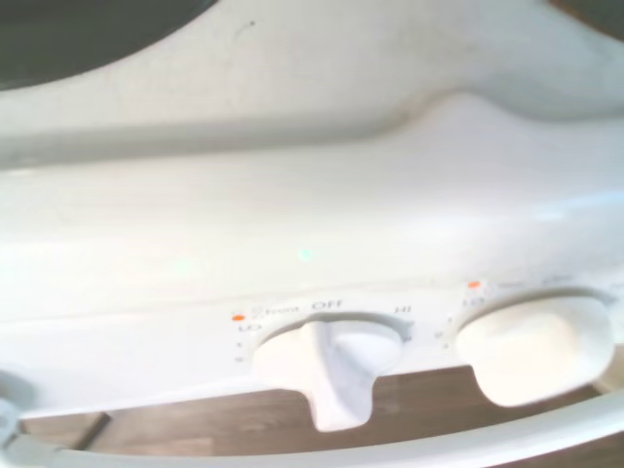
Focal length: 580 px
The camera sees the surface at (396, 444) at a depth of 295 millimeters.
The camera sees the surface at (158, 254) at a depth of 142 millimeters.
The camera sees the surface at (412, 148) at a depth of 143 millimeters.
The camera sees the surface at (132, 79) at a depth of 148 millimeters.
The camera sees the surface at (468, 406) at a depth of 1081 millimeters.
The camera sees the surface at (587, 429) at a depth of 291 millimeters.
